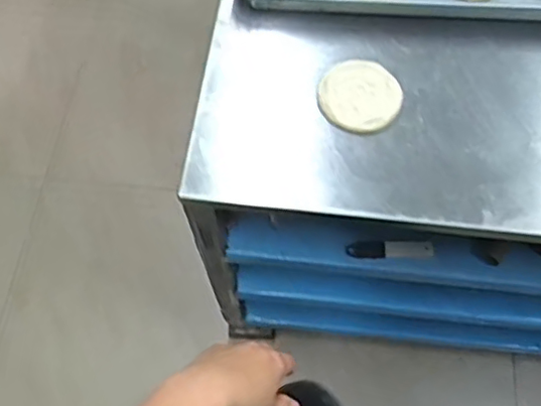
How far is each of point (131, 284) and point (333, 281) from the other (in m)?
0.670

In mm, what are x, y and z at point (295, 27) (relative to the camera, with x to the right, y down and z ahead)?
(34, -238, 808)

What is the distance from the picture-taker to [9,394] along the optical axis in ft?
4.947

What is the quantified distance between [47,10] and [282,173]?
61.08 inches

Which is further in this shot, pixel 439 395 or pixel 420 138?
pixel 439 395

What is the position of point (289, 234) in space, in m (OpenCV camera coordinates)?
(0.029, 0.045, 0.917)

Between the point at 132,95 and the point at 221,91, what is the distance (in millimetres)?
1096

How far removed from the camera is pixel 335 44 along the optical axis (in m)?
0.804

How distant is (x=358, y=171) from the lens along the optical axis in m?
0.712

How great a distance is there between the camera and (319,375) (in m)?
1.582

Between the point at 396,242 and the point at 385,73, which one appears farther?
the point at 396,242

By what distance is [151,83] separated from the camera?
1804 mm

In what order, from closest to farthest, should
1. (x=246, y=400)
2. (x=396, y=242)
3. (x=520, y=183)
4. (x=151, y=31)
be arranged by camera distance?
(x=246, y=400) < (x=520, y=183) < (x=396, y=242) < (x=151, y=31)

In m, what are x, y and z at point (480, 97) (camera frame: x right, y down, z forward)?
(0.269, -0.135, 0.760)

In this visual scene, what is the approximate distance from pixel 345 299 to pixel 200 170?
50.6 centimetres

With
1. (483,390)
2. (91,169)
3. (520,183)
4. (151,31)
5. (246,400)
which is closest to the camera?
(246,400)

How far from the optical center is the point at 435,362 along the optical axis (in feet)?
4.890

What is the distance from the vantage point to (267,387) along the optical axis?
504 millimetres

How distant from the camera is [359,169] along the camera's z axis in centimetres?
71.3

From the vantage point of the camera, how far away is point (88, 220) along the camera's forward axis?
1.553 m

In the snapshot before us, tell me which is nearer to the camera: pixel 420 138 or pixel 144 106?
pixel 420 138

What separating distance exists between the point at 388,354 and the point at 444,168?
0.906 meters

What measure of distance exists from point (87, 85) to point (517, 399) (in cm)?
142.3
